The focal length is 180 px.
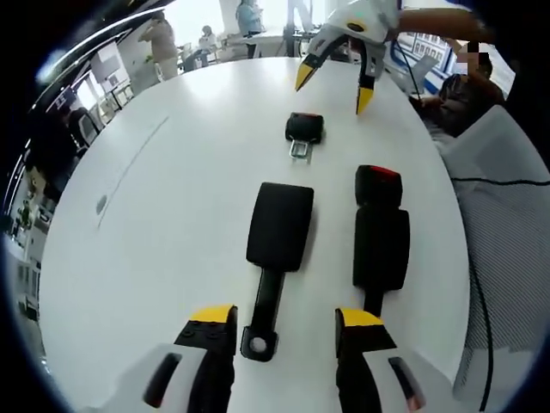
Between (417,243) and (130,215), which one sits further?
(130,215)

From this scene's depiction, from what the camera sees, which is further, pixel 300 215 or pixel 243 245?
pixel 243 245

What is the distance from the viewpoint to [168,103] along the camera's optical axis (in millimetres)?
320

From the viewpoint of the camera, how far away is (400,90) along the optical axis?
0.331m

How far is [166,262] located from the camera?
0.516ft

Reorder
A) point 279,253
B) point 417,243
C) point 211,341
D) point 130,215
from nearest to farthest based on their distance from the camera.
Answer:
1. point 211,341
2. point 279,253
3. point 417,243
4. point 130,215

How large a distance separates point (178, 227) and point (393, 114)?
1.322ft

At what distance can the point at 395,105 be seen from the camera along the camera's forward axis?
28.2 cm

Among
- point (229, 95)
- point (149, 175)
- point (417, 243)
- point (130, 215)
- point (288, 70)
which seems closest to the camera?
point (417, 243)

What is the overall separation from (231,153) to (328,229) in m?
0.151

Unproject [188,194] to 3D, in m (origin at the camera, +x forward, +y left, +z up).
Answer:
(0.192, 0.109, 0.030)

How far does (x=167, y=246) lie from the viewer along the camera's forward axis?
166mm

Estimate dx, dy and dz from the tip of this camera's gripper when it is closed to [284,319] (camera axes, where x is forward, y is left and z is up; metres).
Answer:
(0.020, 0.001, -0.023)

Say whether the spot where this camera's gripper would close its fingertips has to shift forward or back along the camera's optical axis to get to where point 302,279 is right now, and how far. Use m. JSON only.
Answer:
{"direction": "forward", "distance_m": 0.035}

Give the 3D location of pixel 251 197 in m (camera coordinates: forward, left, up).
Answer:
(0.187, 0.031, 0.024)

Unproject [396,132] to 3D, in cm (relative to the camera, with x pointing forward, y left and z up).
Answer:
(23.6, -19.3, 14.9)

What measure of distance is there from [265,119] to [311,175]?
0.420 feet

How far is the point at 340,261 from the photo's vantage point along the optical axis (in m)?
0.156

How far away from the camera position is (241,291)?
0.148 meters

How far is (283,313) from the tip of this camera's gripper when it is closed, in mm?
29

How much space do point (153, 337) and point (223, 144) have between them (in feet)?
0.816

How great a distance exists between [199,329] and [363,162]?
0.233 metres

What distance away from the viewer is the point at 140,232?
172mm

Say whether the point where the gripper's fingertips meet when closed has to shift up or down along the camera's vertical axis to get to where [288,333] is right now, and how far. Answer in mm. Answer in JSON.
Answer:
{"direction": "down", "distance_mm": 34}

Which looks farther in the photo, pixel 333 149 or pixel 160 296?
pixel 333 149

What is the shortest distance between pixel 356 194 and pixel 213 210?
0.150 meters

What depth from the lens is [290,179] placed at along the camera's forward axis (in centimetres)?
19.5
